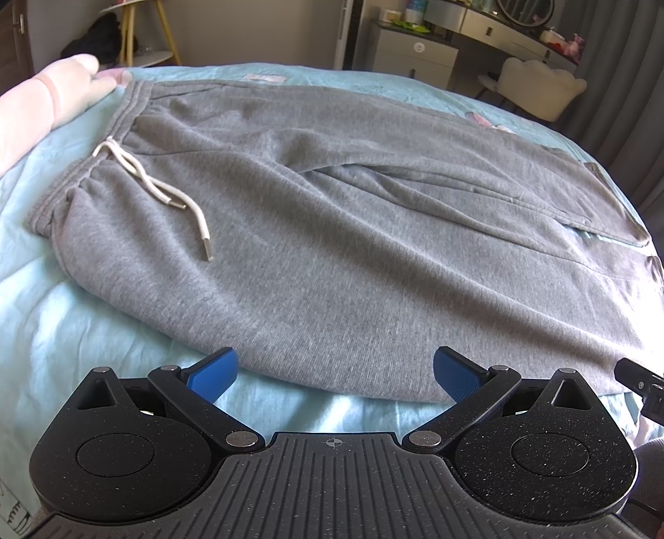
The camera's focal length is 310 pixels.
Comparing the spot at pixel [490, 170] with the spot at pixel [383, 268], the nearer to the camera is the spot at pixel [383, 268].
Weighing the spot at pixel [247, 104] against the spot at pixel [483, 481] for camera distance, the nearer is the spot at pixel [483, 481].
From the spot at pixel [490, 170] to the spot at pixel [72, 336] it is 51.3 centimetres.
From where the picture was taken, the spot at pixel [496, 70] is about 123.4 centimetres away.
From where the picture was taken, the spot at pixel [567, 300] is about 27.3 centimetres away.
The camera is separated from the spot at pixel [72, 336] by 18.2 centimetres.
